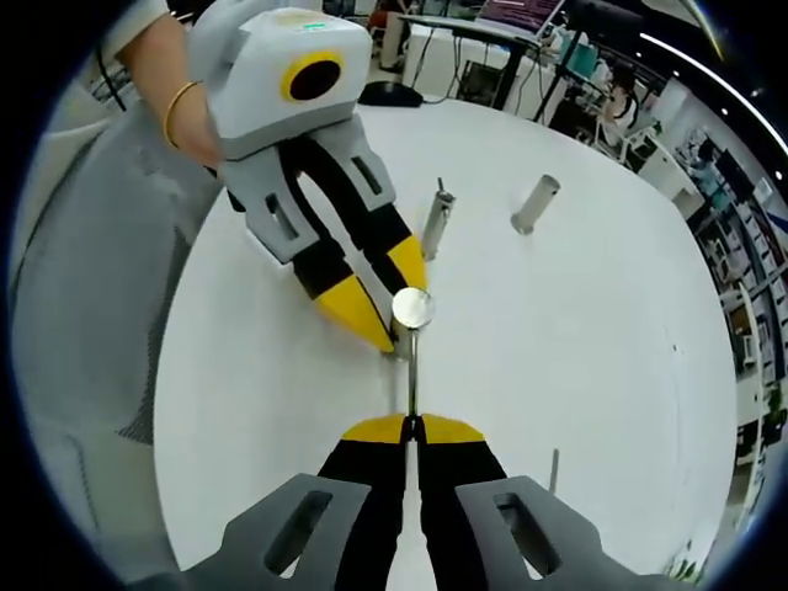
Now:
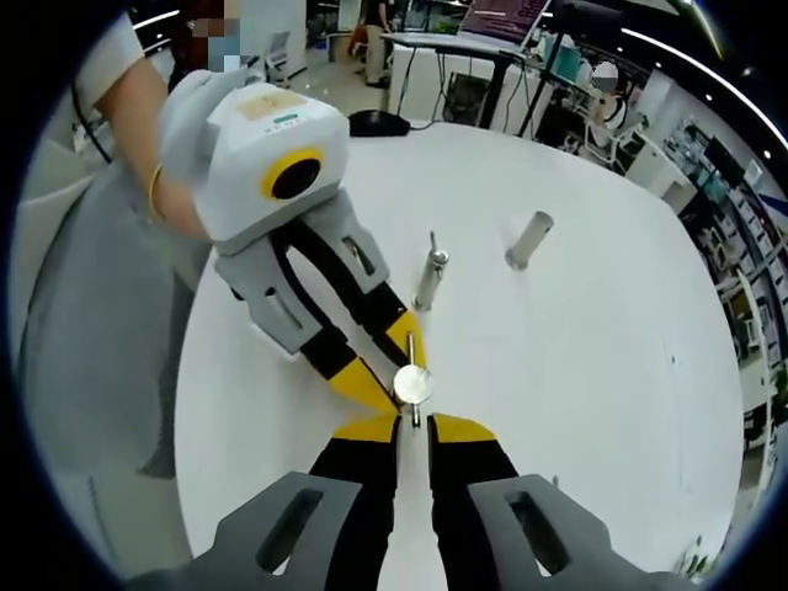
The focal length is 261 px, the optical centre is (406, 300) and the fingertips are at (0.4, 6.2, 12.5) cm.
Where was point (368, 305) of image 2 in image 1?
[372, 225]
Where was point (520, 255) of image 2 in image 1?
[525, 219]
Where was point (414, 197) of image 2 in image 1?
[423, 158]
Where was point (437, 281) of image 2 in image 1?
[443, 222]
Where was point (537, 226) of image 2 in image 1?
[544, 189]
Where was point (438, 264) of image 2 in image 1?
[446, 202]
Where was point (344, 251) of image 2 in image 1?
[352, 170]
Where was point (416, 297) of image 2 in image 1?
[420, 243]
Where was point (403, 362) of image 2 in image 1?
[402, 287]
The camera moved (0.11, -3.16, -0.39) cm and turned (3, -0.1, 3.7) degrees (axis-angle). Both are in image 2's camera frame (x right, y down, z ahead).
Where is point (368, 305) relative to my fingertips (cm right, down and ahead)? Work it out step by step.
In image 1: (372, 225)
Lens distortion: small
With the camera's turn undone = (372, 225) rotated by (-3, 0.1, -3.7) degrees = (369, 242)
Shift in y = 242 - 305 = -63 px
Pixels from centre = 242 - 300 = -58 px
Depth = (focal length × move down - pixels from centre × move ahead) / shift = (261 × (-3.16) - (-58) × (-0.39)) / (-63) = (-824.76 - 22.62) / (-63) = -847.38 / (-63) = 13.5 cm
Right of the camera = (x - centre x) × depth / focal length = (368 - 406) × 13.5 / 261 = -2.0 cm
Down from the camera = (y - centre y) × depth / focal length = (305 - 300) × 13.5 / 261 = 0.3 cm
From the fingertips = (right, down, depth) - fingertips = (-2.0, 0.3, 13.5) - (0.4, 6.2, 12.5) = (-2.4, -5.9, 1.0) cm
Between the fingers? no
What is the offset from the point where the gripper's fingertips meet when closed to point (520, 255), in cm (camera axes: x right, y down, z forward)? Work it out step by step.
In image 1: (525, 219)
Lens distortion: too large to triangulate
Depth ≈ 23.8 cm
Right of the camera ≈ 11.2 cm
Down from the camera ≈ -4.4 cm
From the fingertips = (right, down, depth) - fingertips = (11.2, -4.4, 23.8) - (0.4, 6.2, 12.5) = (10.8, -10.6, 11.3) cm
Between the fingers? no
